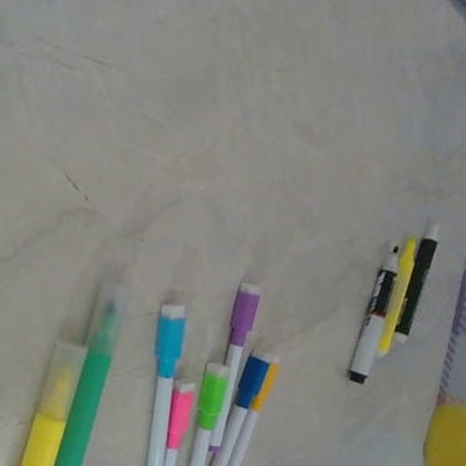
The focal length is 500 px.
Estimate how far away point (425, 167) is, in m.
0.505
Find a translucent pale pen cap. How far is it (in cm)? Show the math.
Position in the image: (67, 363)
Opposite edges: (50, 417), (72, 344)
Size in pixels = √((72 - 50)² + (417 - 344)²) = 76 px
Actual size ≈ 3.5 cm
Distance = focal length × actual size / size in pixels = 500 × 3.5 / 76 = 23.0 cm
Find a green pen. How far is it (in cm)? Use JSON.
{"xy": [111, 304], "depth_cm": 24.8}
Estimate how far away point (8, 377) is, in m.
0.224
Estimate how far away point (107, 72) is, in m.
0.235
